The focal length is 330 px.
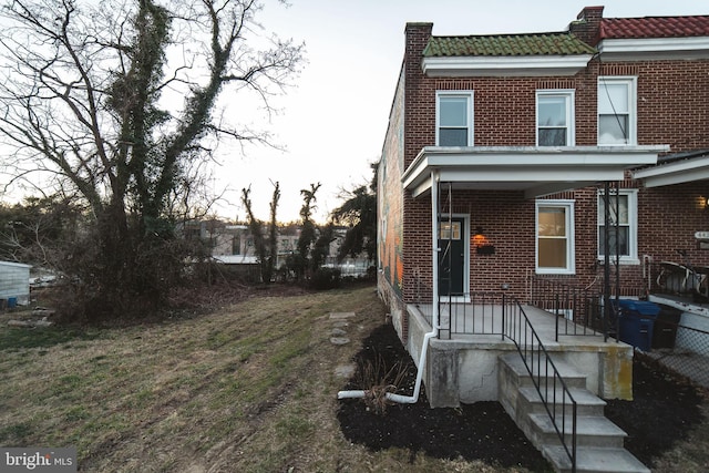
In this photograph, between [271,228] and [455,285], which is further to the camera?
[271,228]

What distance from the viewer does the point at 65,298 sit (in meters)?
10.6

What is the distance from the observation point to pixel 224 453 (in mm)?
3832

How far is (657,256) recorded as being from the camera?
25.1ft

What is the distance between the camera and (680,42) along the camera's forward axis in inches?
299

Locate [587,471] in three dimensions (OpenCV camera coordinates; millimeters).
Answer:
(2304, 2321, 3232)

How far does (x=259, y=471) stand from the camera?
3.50m

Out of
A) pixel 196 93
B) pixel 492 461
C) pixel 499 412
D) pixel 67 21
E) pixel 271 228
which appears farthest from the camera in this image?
pixel 271 228

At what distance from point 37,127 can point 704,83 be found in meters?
18.8

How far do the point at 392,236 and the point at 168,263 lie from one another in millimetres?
8183

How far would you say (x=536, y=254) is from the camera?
7691 mm

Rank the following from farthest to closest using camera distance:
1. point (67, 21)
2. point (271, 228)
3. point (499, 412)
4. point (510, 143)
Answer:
point (271, 228) → point (67, 21) → point (510, 143) → point (499, 412)

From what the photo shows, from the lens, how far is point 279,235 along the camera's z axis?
2589cm

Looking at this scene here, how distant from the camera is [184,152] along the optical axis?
13.1m

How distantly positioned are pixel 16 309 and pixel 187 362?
11440mm

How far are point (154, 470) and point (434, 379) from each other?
3.56 metres

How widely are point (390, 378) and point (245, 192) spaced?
19.8 metres

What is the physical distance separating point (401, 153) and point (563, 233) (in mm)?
4322

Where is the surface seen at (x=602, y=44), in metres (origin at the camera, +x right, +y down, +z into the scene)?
(5.82, -4.51, 7.70)

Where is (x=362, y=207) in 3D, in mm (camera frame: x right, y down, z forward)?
(598, -2073, 23547)

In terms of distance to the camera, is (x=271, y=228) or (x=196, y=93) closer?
(x=196, y=93)

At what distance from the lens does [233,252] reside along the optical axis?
34.3 m

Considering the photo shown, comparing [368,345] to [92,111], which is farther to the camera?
[92,111]
